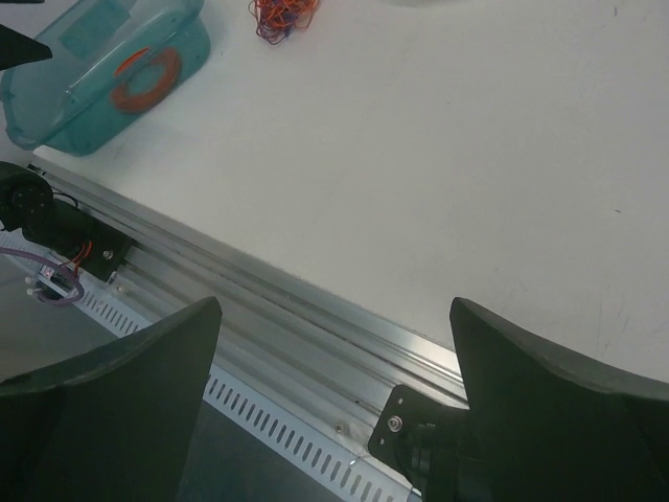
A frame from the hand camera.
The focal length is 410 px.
> Along the optical axis, what's the offset from the spot at (76, 204) to the spot at (28, 165)? Reply in plain English.
0.120m, approximately.
> Looking at this photo, what's the depth of the spot at (427, 272)? Reply in plain English.
The depth is 0.422m.
> Between the spot at (28, 165) and the spot at (427, 272), what's the distance? Reply in plain English.
Estimated: 0.776m.
> What is the distance between the camera and the spot at (368, 219)? Reply in plain English.
Approximately 0.463m.
> Order the spot at (476, 360) and the spot at (330, 384) by distance to the camera: which is closest? Reply in plain English.
Should be the spot at (476, 360).
> how about the spot at (280, 150), is it farther than 1m from the camera
no
> If I drew a straight line from the spot at (76, 204) to the spot at (330, 384), how long would it be? Reply in plain English.
Estimated: 0.509m.
